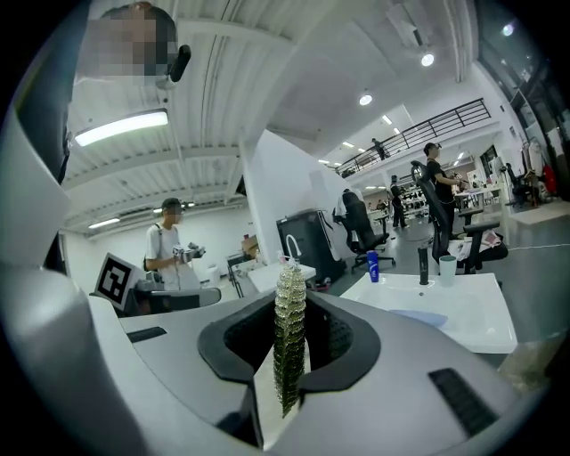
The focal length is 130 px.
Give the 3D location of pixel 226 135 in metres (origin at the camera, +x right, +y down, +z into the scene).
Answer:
(-1.074, -1.491, 1.824)

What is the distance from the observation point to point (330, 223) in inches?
76.57

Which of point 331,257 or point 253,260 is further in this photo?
point 253,260

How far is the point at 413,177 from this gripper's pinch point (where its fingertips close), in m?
1.344

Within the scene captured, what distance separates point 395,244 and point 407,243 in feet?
0.790

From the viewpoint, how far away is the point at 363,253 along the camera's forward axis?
68.14 inches

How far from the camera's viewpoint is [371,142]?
192.43 inches

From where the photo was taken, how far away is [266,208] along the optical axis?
194.0cm

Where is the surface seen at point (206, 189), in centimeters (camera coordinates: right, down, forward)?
(-240.8, -105.4, 331.4)

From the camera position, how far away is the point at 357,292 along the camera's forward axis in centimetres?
62.8

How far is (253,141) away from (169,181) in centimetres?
237.1

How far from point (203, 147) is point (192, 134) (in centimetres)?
35.8

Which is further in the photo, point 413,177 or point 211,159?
point 211,159

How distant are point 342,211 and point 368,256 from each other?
1.102 meters

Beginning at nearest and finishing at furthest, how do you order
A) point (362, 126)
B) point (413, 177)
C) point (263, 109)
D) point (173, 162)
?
1. point (413, 177)
2. point (263, 109)
3. point (173, 162)
4. point (362, 126)

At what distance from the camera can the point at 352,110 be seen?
160.65 inches

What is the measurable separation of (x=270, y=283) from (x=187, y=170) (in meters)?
2.974

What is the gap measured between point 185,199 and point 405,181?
7.683m

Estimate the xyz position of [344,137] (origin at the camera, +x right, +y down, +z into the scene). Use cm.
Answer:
(231.9, -400.2, 515.9)

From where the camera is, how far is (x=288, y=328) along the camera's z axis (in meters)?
0.072

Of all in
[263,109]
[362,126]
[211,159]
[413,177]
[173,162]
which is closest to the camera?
[413,177]

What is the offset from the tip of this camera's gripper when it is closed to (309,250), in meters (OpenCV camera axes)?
(0.221, 0.244, 1.544)

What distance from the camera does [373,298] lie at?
564mm

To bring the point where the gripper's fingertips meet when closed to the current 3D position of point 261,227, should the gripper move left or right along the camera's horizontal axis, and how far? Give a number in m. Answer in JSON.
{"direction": "left", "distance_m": 0.427}

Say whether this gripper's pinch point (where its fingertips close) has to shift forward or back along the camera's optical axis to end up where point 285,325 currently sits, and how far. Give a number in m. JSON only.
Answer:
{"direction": "back", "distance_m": 0.034}

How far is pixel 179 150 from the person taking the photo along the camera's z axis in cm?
148.6

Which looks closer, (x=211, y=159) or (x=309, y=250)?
(x=309, y=250)
